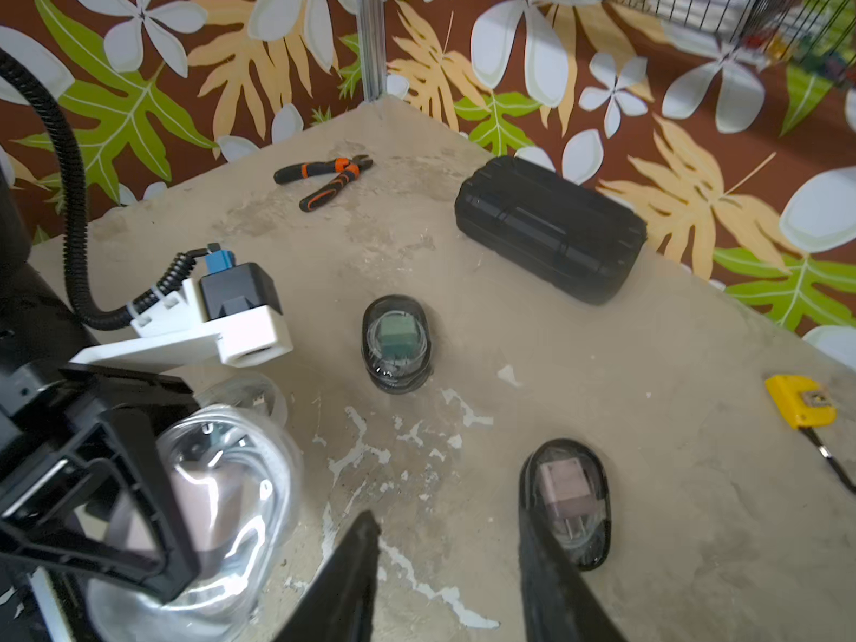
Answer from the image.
In the real world, how wide is the teal plug located at column 394, row 342? Reply in plain English.

Width-wise, the teal plug located at column 394, row 342 comes in at 1.8 inches.

Length of the straight line joining the pink plug located at column 566, row 499 and the teal plug located at column 394, row 342? Reply in plain English.

The distance from the pink plug located at column 566, row 499 to the teal plug located at column 394, row 342 is 8.7 inches.

From this vantage point, how far off is the pink plug located at column 566, row 499? Reply in plain English.

The pink plug located at column 566, row 499 is at a depth of 12.8 inches.

